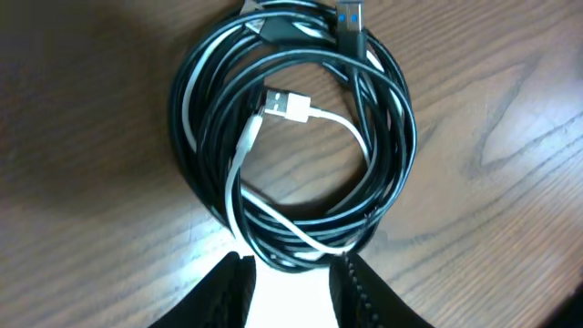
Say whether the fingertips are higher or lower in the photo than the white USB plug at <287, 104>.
lower
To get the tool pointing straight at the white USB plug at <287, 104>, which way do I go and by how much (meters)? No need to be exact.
0.00 m to the left and 0.03 m up
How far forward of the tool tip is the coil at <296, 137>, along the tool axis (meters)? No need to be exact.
0.09 m
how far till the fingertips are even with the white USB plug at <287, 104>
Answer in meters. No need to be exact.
0.09 m
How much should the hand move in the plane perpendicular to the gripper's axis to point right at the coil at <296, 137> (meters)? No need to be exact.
0.00 m to the right and 0.01 m up
